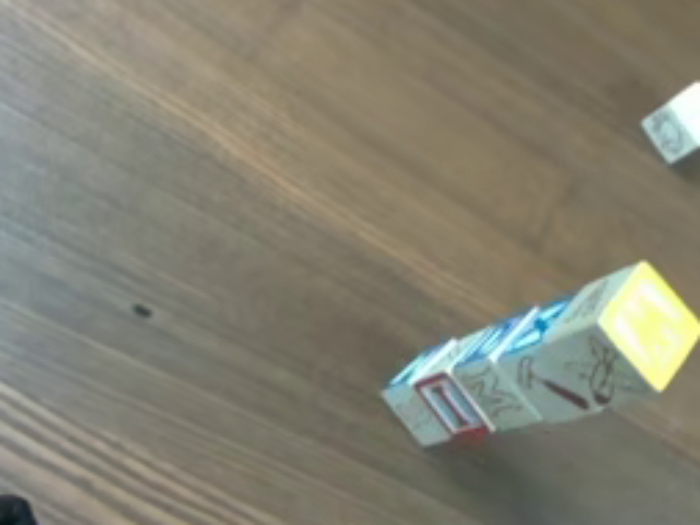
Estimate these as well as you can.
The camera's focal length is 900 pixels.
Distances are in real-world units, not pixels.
Find the distance between the spot at (302, 208) and the spot at (352, 122). The distance of the spot at (302, 208) from the spot at (352, 122) is about 5.2 cm.
Compute the depth of the spot at (239, 250) in camera coordinates. The photo places the spot at (239, 250) at a depth of 38.1 cm.
Camera distance of the spot at (693, 81)? From the viewpoint of this photo, the spot at (693, 81) is 52.0 cm away.
Tell me the distance from the viewpoint to the spot at (601, 98). The spot at (601, 98) lies at roughly 48.5 cm from the camera.
Tell me how far into the scene the spot at (352, 122) sits, measured from the camera. The z-distance from the camera to the spot at (352, 122) is 42.1 cm.
What's the as-the-crow-flies distance from the spot at (585, 299) to the spot at (239, 250)? Measured in 3D, the distance from the spot at (585, 299) to the spot at (239, 250) is 15.9 cm.
Looking at this photo, is the spot at (585, 299) or the spot at (250, 277) farther from where the picture was taken? Looking at the spot at (585, 299) and the spot at (250, 277), the one further back is the spot at (250, 277).
dist the spot at (250, 277) to the spot at (693, 81)? The spot at (250, 277) and the spot at (693, 81) are 30.8 cm apart.
